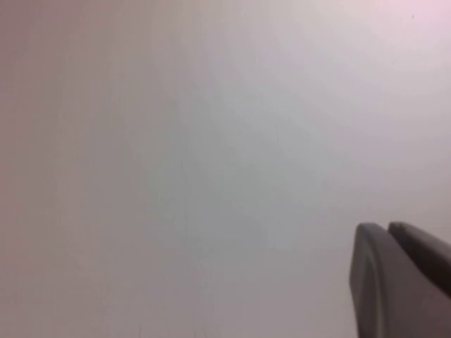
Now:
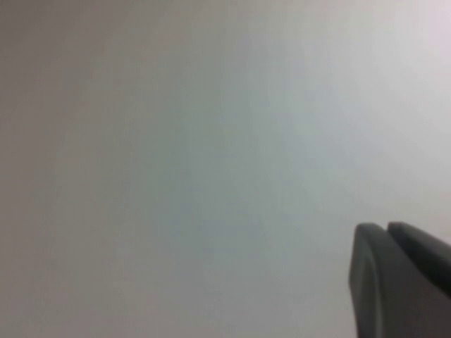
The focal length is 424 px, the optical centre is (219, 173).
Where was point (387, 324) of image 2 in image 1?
on the gripper
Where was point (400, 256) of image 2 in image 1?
on the gripper
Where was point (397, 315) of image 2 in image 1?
on the gripper
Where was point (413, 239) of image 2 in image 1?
on the gripper
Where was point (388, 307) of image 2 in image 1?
on the gripper
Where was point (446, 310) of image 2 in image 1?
on the gripper
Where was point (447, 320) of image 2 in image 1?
on the gripper
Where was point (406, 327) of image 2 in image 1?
on the gripper
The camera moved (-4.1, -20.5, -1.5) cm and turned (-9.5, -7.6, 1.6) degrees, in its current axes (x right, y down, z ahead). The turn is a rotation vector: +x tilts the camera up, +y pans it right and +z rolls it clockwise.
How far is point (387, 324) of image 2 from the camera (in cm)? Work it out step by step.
In image 1: it moves with the camera, so can't triangulate
Estimated depth ≈ 4.5 cm
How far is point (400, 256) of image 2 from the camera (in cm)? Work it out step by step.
In image 1: it moves with the camera, so can't triangulate
Estimated depth ≈ 8.1 cm
